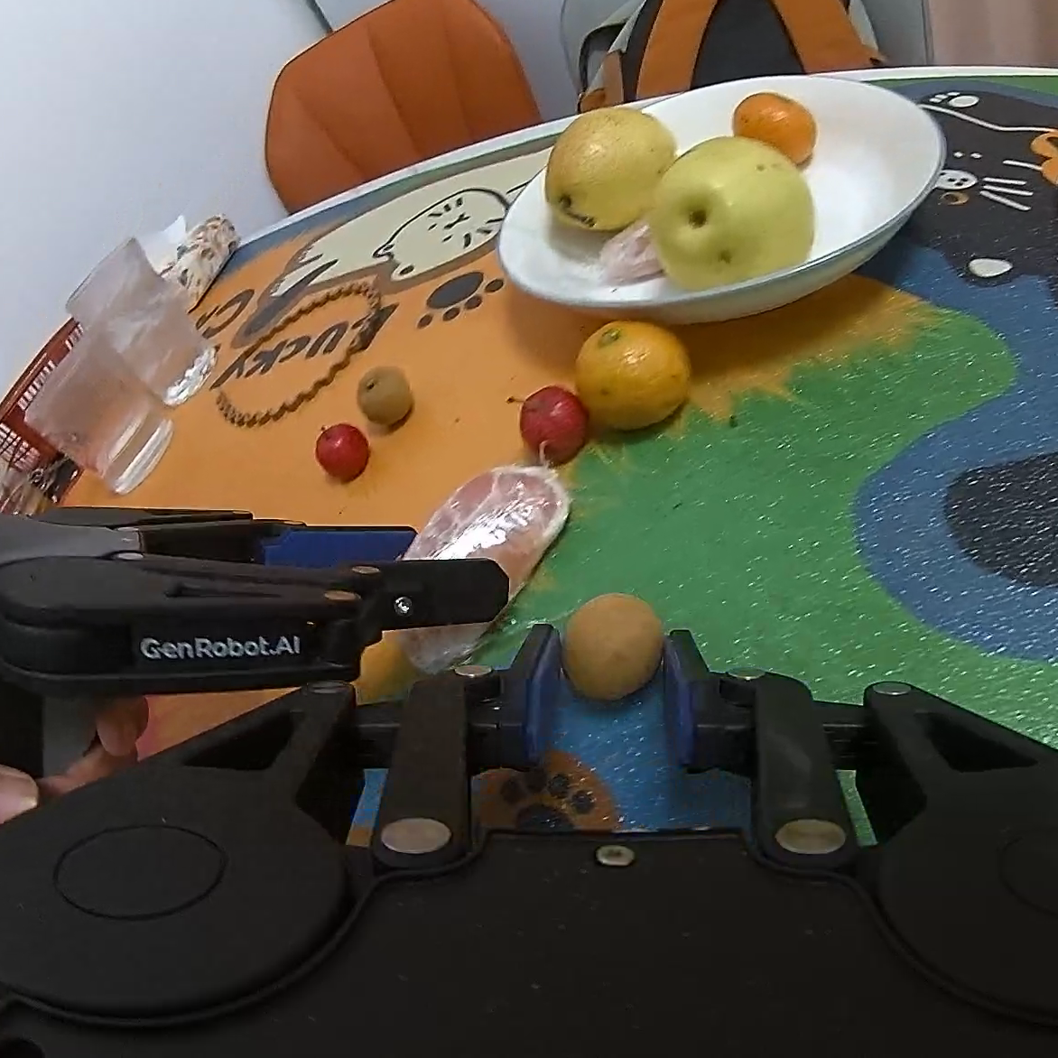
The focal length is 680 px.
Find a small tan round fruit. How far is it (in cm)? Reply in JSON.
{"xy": [613, 635], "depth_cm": 14.5}
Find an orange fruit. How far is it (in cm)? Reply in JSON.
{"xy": [774, 118], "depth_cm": 28.8}
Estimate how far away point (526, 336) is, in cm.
31.2
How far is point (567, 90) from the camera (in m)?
0.989
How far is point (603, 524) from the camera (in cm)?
22.4
